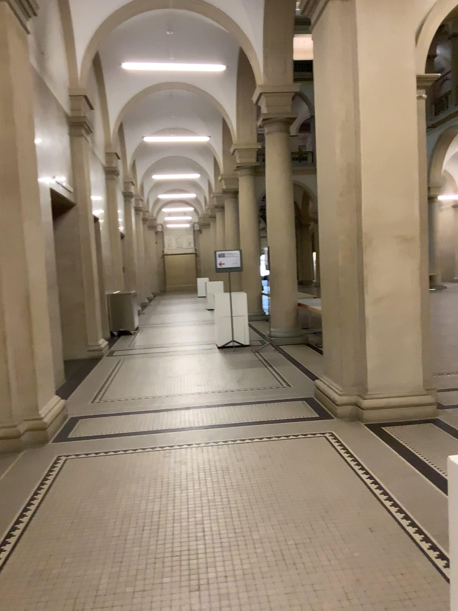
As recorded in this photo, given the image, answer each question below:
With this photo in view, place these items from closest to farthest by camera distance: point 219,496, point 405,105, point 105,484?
point 219,496 → point 105,484 → point 405,105

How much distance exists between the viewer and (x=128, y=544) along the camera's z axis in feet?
9.18

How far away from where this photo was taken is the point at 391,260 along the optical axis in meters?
4.71

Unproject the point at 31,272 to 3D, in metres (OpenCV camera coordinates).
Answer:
(-1.82, -0.29, 4.64)

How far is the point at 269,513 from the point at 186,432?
5.48 ft

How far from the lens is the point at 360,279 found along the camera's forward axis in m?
4.80

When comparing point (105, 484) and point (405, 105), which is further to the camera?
point (405, 105)

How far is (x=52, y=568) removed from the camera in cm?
262

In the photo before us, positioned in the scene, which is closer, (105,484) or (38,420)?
(105,484)

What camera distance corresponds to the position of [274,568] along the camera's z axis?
2.53m

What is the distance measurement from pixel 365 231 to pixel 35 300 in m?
3.11

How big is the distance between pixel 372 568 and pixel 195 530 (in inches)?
39.0

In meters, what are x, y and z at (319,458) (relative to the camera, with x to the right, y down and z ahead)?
(0.69, 1.18, 3.87)

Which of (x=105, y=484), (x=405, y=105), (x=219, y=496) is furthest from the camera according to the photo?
(x=405, y=105)

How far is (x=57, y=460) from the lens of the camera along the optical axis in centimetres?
409

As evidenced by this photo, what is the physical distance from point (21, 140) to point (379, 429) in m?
4.06

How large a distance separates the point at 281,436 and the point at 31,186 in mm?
3154

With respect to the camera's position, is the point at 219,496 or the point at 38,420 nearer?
the point at 219,496

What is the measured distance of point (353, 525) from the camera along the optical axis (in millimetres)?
2885

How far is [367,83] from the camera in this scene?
468cm

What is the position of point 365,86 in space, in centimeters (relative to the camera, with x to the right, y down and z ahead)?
(125, -201, 469)

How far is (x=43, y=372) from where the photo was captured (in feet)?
15.9

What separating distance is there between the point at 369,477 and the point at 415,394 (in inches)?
62.7
